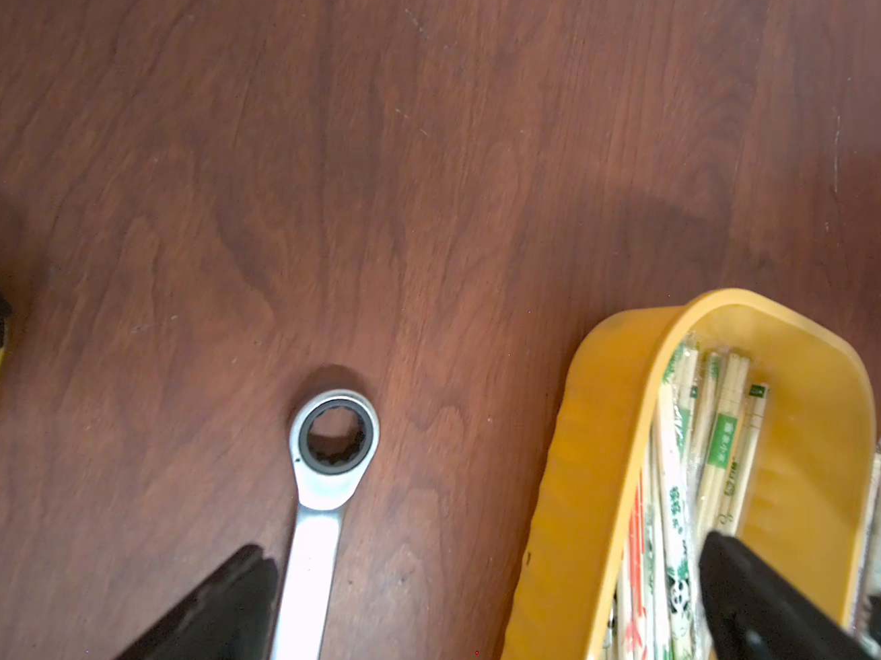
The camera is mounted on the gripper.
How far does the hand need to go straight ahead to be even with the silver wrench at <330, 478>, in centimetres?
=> 5.4 cm
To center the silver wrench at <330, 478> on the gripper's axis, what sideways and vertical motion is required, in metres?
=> 0.059 m left, 0.040 m down
